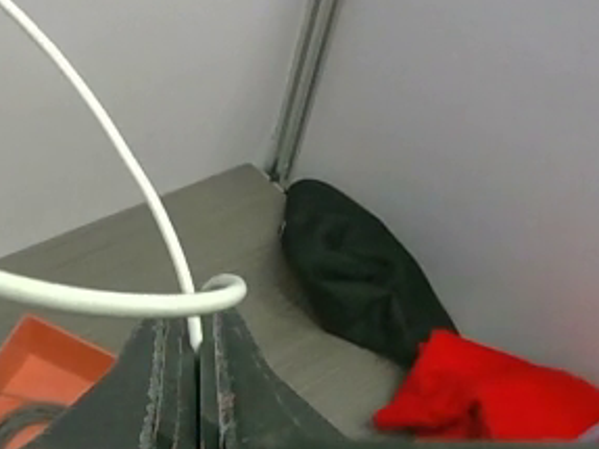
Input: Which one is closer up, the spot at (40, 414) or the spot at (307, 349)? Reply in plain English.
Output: Pretty sure it's the spot at (40, 414).
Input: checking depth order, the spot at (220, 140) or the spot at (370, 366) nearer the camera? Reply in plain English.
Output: The spot at (370, 366) sits closer.
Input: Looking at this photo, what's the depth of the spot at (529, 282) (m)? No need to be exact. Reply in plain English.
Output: Close to 0.93 m.
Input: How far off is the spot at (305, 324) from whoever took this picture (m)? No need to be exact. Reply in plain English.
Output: It's roughly 0.94 m from the lens.
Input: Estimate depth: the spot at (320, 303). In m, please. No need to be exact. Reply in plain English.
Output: It's roughly 0.92 m from the lens.
